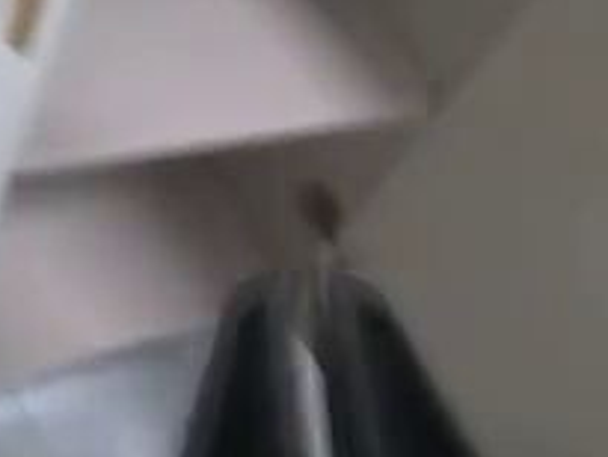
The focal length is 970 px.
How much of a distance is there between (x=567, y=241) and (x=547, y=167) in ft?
0.19

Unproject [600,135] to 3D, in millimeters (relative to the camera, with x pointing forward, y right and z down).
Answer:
(703, 206, -63)

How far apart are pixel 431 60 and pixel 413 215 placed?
12.7 centimetres

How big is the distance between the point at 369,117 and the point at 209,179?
30.4 cm

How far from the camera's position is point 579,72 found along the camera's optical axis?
0.70 m

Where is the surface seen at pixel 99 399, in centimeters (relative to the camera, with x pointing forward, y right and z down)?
(95.9, -20.8, 17.4)

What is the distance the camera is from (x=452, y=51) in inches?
30.56

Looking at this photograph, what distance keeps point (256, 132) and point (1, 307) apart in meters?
0.30

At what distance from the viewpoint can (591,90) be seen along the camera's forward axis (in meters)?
0.70

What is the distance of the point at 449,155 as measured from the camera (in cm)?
79.3

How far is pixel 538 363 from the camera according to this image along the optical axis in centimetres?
79.6

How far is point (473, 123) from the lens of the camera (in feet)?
2.53

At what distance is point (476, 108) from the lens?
765 millimetres

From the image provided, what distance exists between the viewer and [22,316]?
822 mm

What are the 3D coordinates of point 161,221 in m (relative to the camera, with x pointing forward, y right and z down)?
(0.960, -0.142, -0.005)

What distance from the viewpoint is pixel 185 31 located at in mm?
713
